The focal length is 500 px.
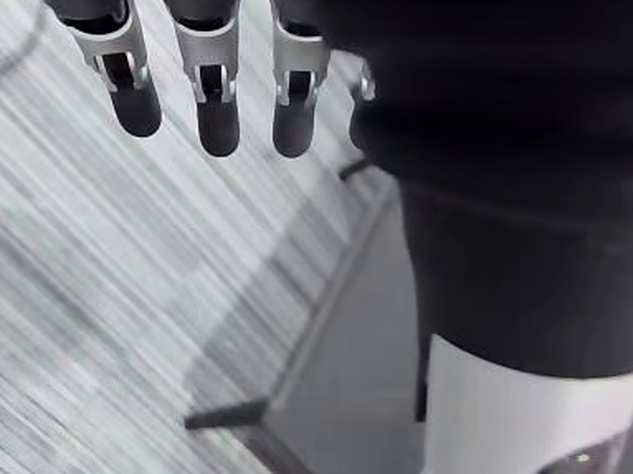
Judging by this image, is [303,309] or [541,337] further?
[303,309]

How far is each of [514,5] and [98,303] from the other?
27.95 inches

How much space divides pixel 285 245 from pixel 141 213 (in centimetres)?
27.6

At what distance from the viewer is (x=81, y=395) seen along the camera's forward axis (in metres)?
0.64

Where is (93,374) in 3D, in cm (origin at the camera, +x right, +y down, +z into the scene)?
(-28.8, 17.6, 65.3)

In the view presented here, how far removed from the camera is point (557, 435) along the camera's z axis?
0.07 metres

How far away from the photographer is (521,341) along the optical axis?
65 mm

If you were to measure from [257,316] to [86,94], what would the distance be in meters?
0.43

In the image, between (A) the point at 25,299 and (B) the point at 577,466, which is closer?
(B) the point at 577,466

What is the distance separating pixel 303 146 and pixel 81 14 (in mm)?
102

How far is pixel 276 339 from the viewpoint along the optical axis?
0.86m

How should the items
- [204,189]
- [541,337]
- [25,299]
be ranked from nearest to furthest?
[541,337], [25,299], [204,189]

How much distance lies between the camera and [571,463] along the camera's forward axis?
0.238 ft

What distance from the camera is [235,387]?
78.7 centimetres

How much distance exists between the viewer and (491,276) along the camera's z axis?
0.210ft

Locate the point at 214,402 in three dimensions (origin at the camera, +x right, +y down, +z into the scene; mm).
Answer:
(-154, 246, 757)

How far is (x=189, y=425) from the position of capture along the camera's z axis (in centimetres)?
72.3

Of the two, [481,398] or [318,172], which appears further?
[318,172]

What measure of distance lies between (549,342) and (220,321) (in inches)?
30.12

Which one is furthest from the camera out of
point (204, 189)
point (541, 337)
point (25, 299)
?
point (204, 189)

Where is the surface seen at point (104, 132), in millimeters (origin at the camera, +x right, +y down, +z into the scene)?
(-311, -152, 731)

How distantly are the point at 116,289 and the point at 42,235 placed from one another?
0.388 feet

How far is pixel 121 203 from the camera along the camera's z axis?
2.386 feet
